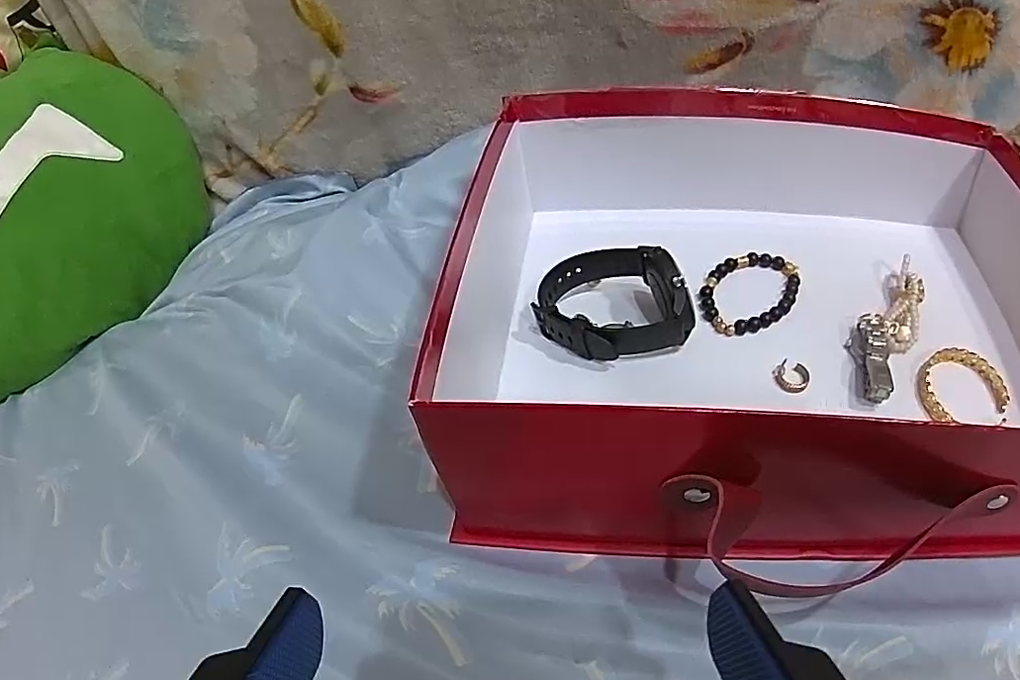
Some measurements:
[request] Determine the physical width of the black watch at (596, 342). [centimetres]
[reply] 7.7 centimetres.
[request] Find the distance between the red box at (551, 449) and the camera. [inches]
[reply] 7.9 inches.
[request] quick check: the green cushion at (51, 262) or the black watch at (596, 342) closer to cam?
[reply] The black watch.
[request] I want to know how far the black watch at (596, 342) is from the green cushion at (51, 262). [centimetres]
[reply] 42.2 centimetres.
